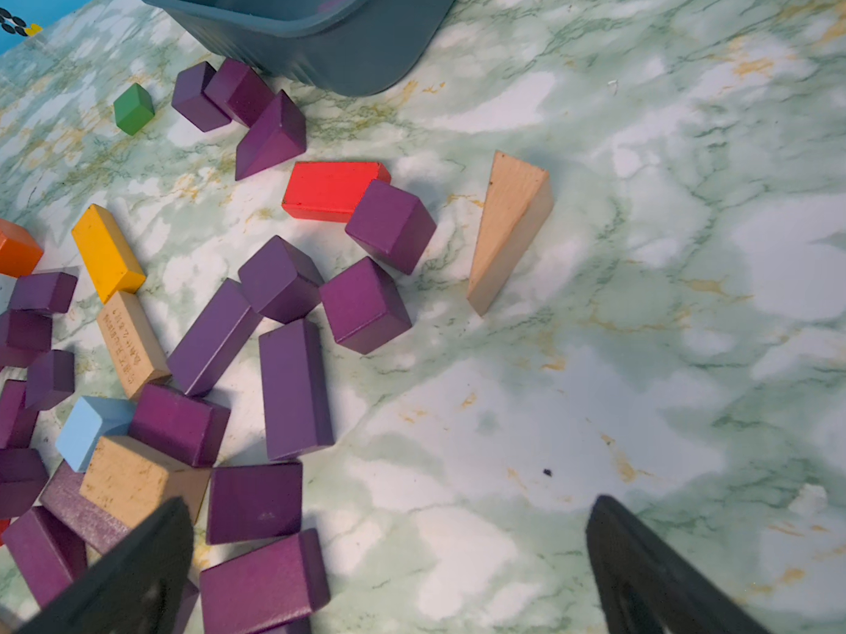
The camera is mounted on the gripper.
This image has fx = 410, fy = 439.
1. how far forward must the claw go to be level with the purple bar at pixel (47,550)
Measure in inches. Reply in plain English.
Around 3.1 inches forward.
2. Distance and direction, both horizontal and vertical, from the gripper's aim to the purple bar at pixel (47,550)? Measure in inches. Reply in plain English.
Shift it 7.3 inches left and 5.3 inches down.
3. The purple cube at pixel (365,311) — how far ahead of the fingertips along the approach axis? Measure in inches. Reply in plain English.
That'd be 3.7 inches.
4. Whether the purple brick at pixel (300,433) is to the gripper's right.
No
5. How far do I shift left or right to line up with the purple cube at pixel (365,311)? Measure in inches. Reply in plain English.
Should be 0.3 inches left.
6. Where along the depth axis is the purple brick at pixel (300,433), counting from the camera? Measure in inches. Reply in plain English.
The camera is 7.5 inches from the purple brick at pixel (300,433).
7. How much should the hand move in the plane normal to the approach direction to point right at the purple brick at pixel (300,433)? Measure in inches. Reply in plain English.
The in-plane displacement from the gripper axis to the purple brick at pixel (300,433) amounts to 1.5 inches left and 2.1 inches down.
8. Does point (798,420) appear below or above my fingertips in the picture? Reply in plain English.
Point (798,420) appears above the fingertips in the picture.
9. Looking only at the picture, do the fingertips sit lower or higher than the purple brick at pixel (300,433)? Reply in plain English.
The fingertips are lower in the picture.
